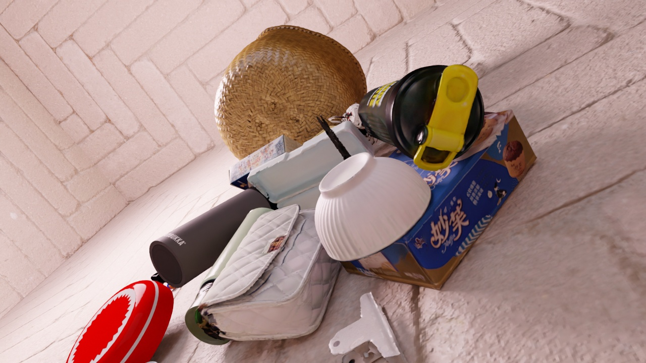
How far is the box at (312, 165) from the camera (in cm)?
67.7
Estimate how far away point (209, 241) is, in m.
0.747
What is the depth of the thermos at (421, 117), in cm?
52.1
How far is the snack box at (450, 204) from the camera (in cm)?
51.9
